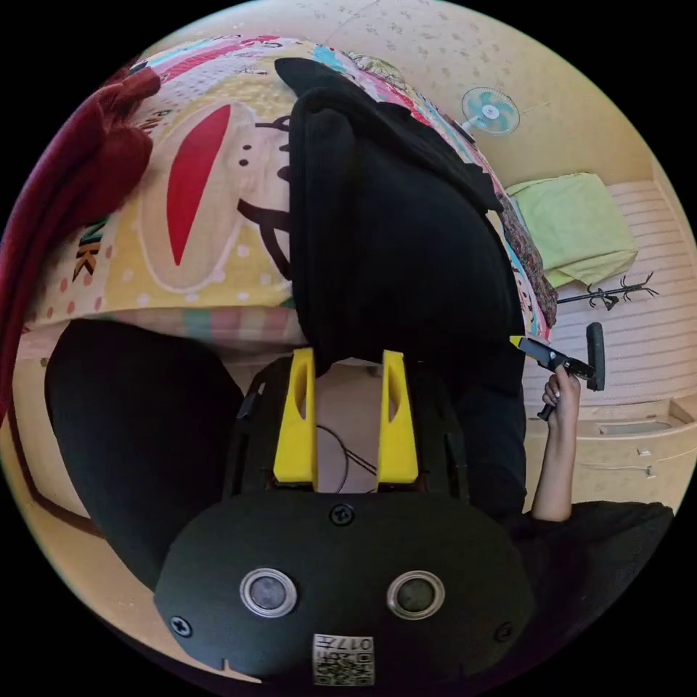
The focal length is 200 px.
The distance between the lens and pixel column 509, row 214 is 0.530 metres.
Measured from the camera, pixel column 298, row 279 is 0.117 metres away.
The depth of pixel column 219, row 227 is 0.086 metres.
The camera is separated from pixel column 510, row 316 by 0.313 metres.
